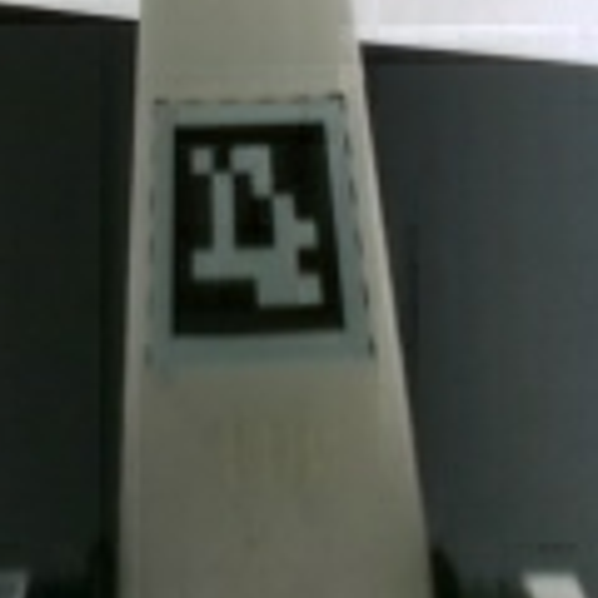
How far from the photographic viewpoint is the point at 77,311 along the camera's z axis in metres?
0.322

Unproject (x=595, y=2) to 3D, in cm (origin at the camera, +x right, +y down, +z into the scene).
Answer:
(9.0, -5.1, 24.8)

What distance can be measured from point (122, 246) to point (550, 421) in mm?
196

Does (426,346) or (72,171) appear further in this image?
(426,346)

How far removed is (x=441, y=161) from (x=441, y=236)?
0.022 m

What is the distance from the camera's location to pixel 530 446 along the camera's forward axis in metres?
0.374

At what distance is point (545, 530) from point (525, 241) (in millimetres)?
111

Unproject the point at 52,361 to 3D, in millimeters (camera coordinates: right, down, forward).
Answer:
(-105, 15, 331)

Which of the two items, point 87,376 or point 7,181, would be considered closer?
point 7,181

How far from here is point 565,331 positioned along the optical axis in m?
0.346

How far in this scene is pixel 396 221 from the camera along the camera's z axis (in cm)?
31.7

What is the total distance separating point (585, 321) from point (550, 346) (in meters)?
0.015

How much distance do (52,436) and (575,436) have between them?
0.236 meters

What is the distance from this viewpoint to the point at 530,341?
0.347 meters

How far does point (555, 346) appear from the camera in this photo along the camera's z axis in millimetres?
349

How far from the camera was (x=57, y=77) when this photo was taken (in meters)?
0.276

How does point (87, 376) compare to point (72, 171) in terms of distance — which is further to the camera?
point (87, 376)

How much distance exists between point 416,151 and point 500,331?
70mm

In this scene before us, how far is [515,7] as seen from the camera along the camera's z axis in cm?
24.7

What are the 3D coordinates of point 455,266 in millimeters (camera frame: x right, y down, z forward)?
(64, -8, 328)

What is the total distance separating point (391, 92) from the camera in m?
0.290
